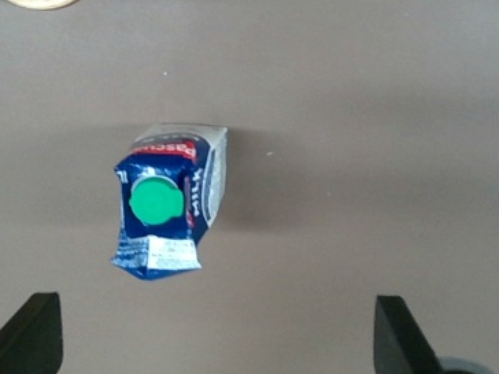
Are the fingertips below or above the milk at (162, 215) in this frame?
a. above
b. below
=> b
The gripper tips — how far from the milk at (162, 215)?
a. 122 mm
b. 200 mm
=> b
